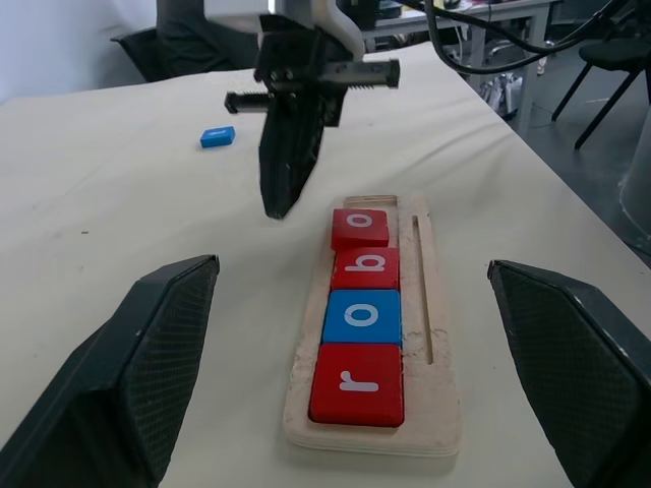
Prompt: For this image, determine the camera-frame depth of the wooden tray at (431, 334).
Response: Roughly 15.0 cm from the viewpoint.

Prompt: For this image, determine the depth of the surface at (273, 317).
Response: Roughly 18.0 cm from the viewpoint.

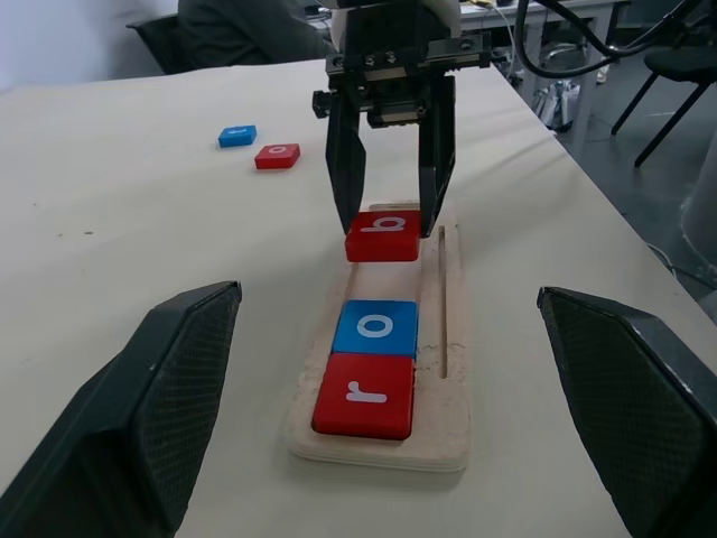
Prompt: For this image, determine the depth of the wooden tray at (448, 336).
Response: Roughly 16.1 cm from the viewpoint.

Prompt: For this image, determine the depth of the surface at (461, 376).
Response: Roughly 14.6 cm from the viewpoint.

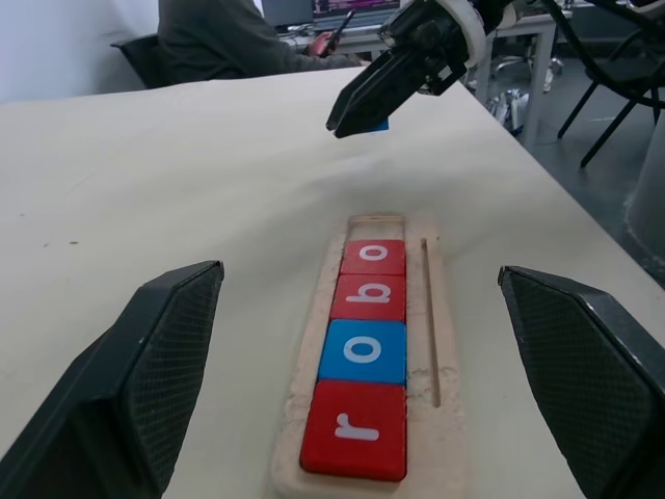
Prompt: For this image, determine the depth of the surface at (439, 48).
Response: Roughly 25.1 cm from the viewpoint.

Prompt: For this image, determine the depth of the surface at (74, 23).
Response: Roughly 85.4 cm from the viewpoint.

